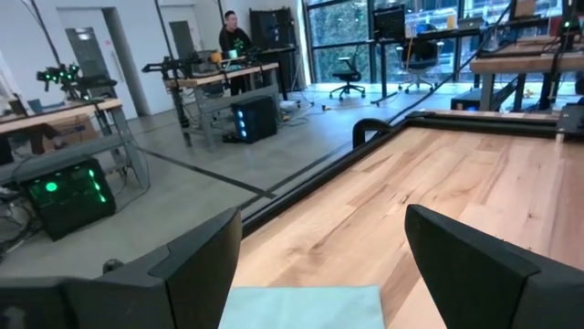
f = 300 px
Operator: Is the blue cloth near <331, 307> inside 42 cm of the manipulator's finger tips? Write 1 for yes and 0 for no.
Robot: 1
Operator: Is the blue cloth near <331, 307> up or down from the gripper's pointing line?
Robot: down
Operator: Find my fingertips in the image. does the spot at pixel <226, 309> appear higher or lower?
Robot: lower
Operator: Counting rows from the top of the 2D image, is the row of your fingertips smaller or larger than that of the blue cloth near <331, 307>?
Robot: smaller
